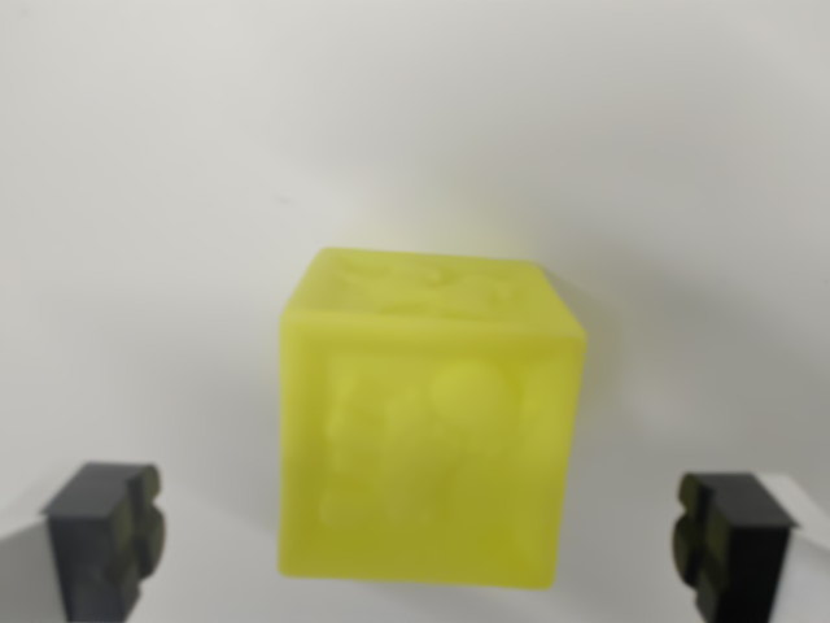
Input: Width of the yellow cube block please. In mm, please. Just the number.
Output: 53
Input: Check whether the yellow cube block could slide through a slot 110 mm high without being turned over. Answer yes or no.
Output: Yes
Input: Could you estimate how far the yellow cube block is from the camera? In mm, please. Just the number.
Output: 121
